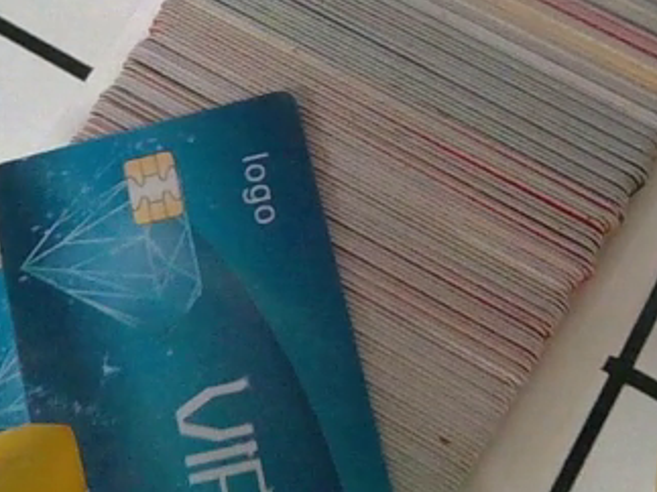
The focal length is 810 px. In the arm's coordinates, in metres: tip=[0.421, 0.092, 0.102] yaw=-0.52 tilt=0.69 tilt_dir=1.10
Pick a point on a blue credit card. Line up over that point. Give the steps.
Blue credit card: at (182, 330)
Spot straight below the gripper: (371, 436)
Error right in the picture ≈ -0.029 m
Error up in the picture ≈ 0.017 m
Picture right, in the arm's axes = (cos(yaw), sin(yaw)) = (cos(-0.52), sin(-0.52)) = (0.868, -0.497)
Picture up, in the arm's axes = (-sin(yaw), cos(yaw)) = (0.497, 0.868)
Move = error right · picture right + error up · picture up = -0.029 · (0.868, -0.497) + 0.017 · (0.497, 0.868) = (-0.017, 0.029) m
Target = tip + move = (0.421, 0.092) + (-0.017, 0.029) = (0.404, 0.121) m
Distance to move = √((-0.017)² + 0.029²) = 0.034 m
Lined up before moving (within 0.02 m)? 0.034 ≥ 0.02, so no
